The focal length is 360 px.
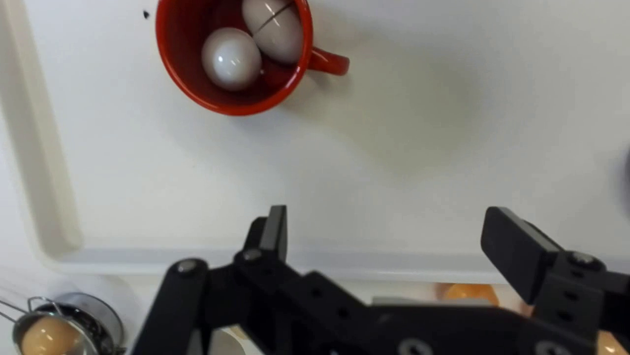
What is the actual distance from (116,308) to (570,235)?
44.7 centimetres

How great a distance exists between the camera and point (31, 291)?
393mm

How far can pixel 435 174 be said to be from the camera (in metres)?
0.299

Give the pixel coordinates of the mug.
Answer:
[171, 59]

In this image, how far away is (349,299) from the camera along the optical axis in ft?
0.296

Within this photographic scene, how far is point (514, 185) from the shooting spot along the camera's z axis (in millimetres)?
295

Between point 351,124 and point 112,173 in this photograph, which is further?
point 112,173

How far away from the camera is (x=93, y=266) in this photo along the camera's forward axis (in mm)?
339

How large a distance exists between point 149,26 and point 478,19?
24.7 cm

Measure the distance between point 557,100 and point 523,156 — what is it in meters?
0.047

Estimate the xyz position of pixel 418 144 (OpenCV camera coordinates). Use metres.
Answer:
(0.082, -0.028, 0.292)

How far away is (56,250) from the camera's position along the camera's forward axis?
353 millimetres

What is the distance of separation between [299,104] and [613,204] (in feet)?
0.869

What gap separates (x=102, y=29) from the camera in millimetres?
288

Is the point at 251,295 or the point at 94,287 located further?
the point at 94,287

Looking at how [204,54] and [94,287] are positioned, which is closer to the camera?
[204,54]

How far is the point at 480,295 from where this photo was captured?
0.308 m

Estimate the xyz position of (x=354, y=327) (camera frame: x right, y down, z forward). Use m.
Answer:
(0.009, 0.033, 0.081)
